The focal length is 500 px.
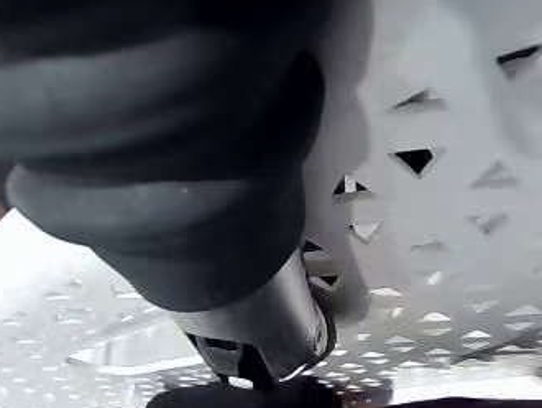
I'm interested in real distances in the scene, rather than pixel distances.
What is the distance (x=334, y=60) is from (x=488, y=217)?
0.139 feet

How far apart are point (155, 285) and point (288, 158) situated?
0.100ft

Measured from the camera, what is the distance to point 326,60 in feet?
0.229

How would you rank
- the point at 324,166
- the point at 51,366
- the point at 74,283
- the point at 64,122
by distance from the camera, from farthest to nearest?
the point at 51,366 > the point at 74,283 > the point at 324,166 > the point at 64,122

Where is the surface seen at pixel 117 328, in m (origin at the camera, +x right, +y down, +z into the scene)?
(-0.045, 0.037, 0.151)

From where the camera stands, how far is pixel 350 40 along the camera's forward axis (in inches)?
2.55

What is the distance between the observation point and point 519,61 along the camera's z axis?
0.197ft

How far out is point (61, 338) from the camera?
0.160m

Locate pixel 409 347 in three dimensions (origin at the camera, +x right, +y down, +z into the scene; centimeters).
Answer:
(4.2, 4.3, 14.5)

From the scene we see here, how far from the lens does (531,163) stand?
7.5cm

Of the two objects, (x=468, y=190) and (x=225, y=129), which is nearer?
(x=225, y=129)

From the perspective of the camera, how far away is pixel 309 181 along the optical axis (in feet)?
0.271

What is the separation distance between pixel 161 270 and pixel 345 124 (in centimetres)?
3.5

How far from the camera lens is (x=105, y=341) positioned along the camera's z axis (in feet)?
0.523

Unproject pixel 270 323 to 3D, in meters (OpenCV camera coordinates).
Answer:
(0.000, 0.022, 0.092)

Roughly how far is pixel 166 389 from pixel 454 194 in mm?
145

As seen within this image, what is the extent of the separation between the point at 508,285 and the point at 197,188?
0.082 meters

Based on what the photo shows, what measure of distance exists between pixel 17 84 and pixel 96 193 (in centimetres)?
1.5

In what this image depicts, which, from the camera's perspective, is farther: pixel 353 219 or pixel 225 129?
pixel 353 219

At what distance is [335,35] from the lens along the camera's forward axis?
6.5 cm

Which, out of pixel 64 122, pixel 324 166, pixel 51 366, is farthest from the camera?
pixel 51 366

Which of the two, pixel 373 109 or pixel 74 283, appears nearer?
pixel 373 109

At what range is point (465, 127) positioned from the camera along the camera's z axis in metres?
0.070
